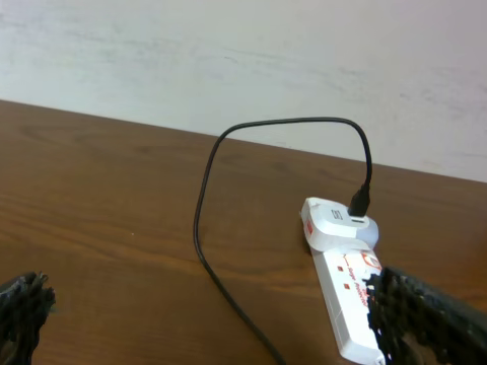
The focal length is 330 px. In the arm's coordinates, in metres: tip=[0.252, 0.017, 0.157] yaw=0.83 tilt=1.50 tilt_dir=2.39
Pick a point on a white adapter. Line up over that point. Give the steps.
White adapter: pixel (341, 234)
Where the gripper would land: below the picture
Error right in the picture ≈ 0.151 m
Error up in the picture ≈ 0.196 m
Picture right, in the arm's axes = (cos(yaw), sin(yaw)) = (cos(0.83), sin(0.83)) = (0.675, 0.738)
Picture up, in the arm's axes = (-sin(yaw), cos(yaw)) = (-0.738, 0.675)
Move = error right * picture right + error up * picture up = 0.151 * (0.675, 0.738) + 0.196 * (-0.738, 0.675) = (-0.043, 0.244) m
New position = tip + move = (0.252, 0.017) + (-0.043, 0.244) = (0.209, 0.261) m
Length of the move = sqrt((-0.043)^2 + 0.244^2) = 0.248 m
Lined up to begin with (within 0.02 m)? 0.248 >= 0.02, so no
